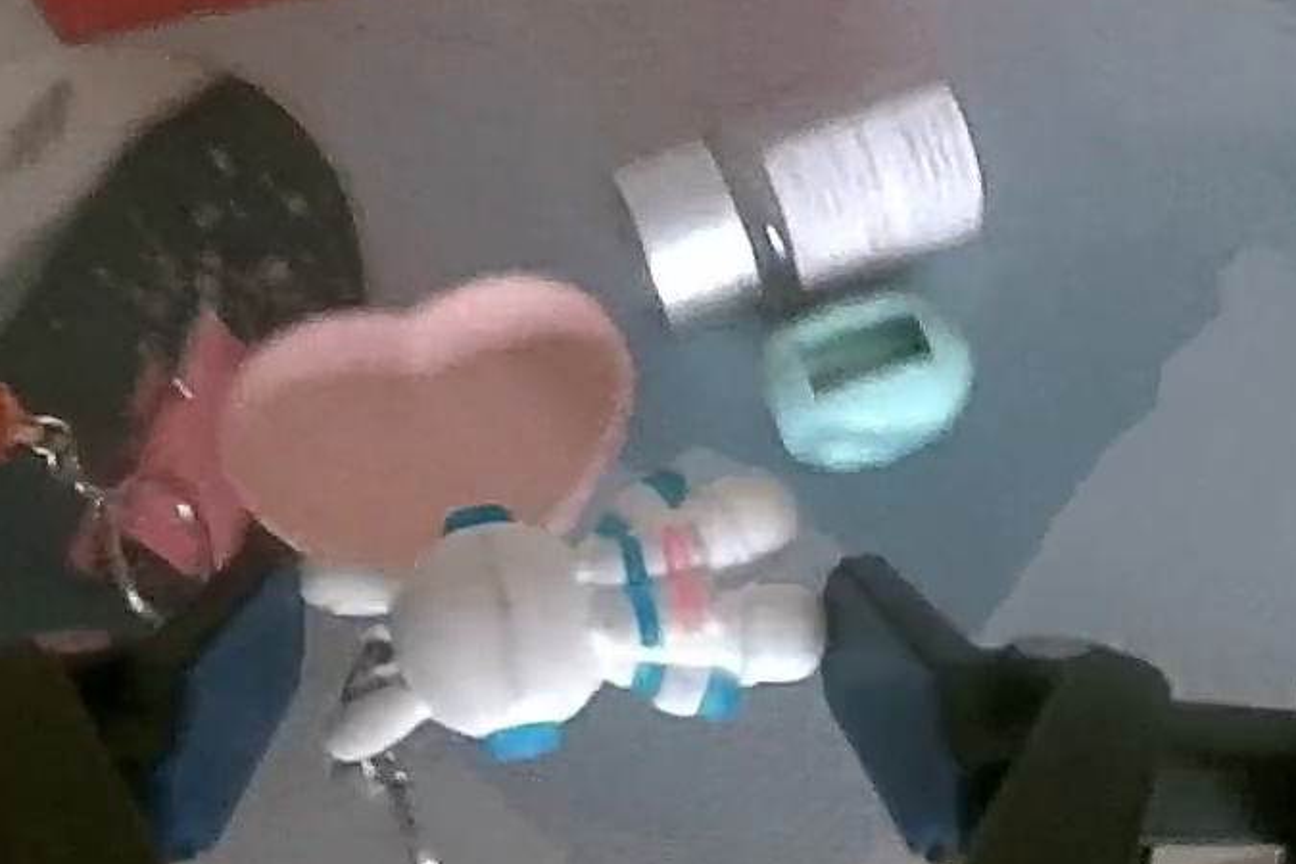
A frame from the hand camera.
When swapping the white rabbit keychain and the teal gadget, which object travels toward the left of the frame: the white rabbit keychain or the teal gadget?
the teal gadget
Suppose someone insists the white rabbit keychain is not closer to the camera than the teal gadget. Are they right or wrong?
wrong
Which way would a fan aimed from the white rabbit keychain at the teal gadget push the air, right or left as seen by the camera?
right
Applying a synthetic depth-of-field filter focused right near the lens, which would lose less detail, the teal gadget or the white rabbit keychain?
the white rabbit keychain
